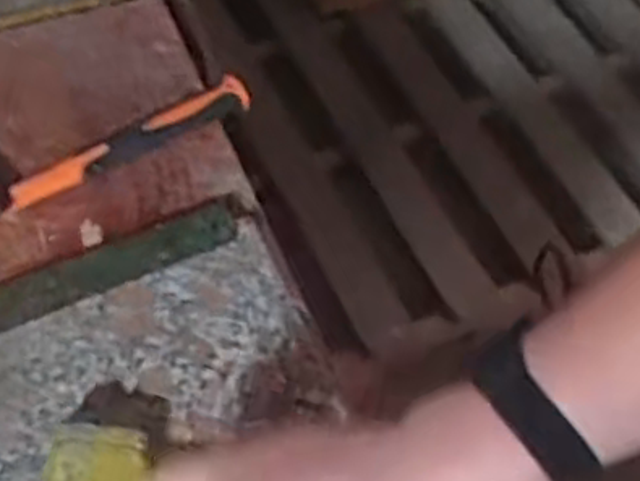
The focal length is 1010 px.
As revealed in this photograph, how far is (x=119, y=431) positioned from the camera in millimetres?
615

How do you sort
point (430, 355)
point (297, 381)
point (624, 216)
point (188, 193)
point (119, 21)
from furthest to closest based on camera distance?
point (624, 216), point (430, 355), point (119, 21), point (188, 193), point (297, 381)

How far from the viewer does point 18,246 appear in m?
0.728

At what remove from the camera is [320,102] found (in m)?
1.782

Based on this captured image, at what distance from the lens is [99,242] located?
74.1 centimetres

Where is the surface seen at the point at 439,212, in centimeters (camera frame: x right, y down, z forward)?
(20.3, -4.9, 175.2)

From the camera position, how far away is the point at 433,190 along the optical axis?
176.7 cm

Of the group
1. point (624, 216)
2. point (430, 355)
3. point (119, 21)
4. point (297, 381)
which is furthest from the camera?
point (624, 216)

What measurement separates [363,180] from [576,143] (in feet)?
1.184

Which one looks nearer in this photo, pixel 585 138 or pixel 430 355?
pixel 430 355

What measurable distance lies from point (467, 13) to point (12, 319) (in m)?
1.250

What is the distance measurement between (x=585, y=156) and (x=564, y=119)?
0.072m

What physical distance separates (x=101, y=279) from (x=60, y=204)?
0.245 feet

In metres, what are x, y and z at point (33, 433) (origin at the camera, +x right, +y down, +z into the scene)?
(-0.181, 0.121, 0.644)

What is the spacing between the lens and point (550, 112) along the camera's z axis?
1.744 m

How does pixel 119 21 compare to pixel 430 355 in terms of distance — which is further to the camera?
pixel 430 355

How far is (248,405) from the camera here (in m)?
0.665

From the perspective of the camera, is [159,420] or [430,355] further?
[430,355]

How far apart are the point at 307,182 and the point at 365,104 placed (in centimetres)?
18.0

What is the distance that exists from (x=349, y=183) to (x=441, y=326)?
1.080 feet

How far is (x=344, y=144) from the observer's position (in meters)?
1.783

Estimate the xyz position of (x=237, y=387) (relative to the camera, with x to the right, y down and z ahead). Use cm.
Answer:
(-5.4, 9.5, 67.3)

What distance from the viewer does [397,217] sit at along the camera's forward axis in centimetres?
174.8
